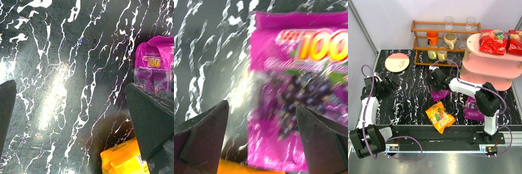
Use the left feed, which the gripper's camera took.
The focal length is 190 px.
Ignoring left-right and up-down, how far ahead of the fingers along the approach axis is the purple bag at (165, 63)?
I'd say 12.6 centimeters.
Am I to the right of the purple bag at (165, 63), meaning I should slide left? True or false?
false
